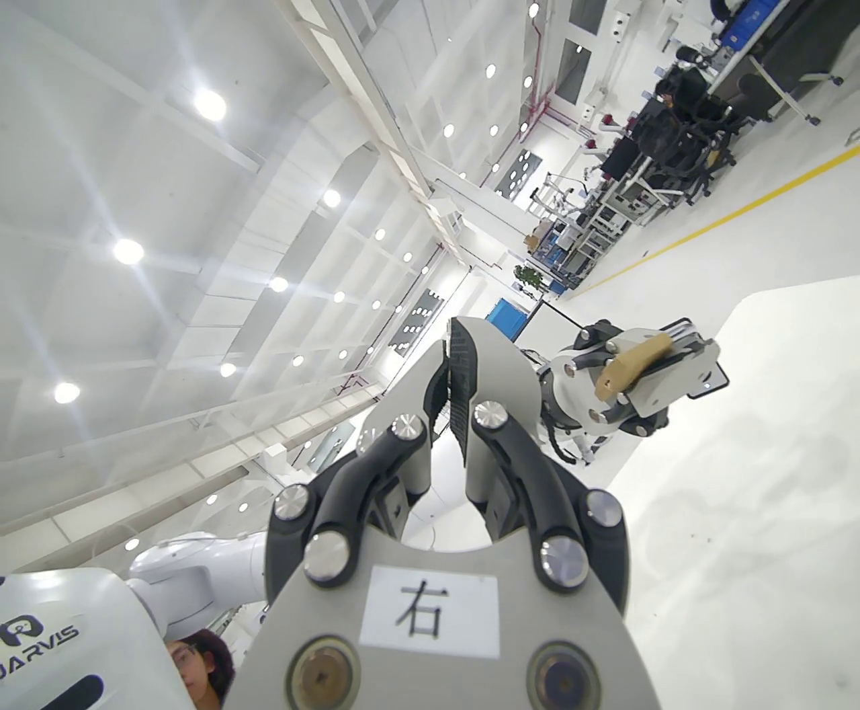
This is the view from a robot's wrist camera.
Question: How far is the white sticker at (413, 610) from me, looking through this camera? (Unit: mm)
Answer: 50 mm

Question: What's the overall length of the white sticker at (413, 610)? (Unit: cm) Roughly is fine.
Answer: 2 cm

